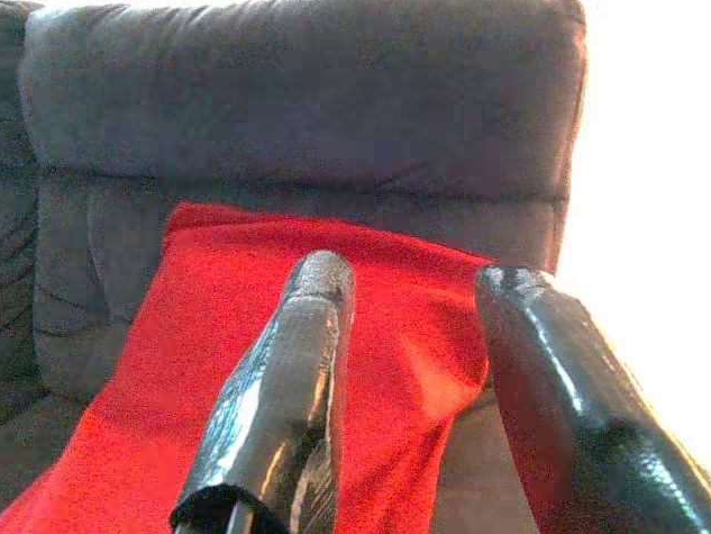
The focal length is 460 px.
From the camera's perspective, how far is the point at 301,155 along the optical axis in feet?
1.539

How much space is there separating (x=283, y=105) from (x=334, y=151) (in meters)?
0.068

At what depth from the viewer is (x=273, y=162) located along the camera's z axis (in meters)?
0.482

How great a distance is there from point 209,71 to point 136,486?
38.7 centimetres

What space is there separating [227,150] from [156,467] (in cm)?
31.3

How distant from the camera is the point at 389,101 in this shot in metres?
0.425

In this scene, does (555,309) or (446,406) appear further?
(446,406)

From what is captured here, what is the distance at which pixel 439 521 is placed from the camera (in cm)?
33.0

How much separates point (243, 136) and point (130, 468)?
32.4 cm

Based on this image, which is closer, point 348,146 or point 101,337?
point 348,146

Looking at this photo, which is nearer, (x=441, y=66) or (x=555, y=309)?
(x=555, y=309)

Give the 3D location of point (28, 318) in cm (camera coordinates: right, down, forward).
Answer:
(-45.2, 7.1, 63.1)

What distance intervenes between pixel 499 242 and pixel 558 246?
7.1cm

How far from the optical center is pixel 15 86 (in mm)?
556

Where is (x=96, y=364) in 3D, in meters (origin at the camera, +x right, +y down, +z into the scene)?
(-0.335, 0.126, 0.590)

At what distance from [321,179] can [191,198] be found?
0.530ft

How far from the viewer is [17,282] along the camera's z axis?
622 mm

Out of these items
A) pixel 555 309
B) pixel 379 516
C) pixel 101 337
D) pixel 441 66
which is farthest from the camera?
pixel 101 337

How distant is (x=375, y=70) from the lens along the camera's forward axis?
421 mm

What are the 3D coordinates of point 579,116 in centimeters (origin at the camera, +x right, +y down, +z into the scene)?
(21.0, -14.1, 42.4)

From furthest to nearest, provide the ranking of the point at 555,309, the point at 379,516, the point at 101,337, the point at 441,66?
the point at 101,337 > the point at 441,66 > the point at 379,516 > the point at 555,309

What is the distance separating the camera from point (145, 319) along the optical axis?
466mm

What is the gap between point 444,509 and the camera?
1.108 ft
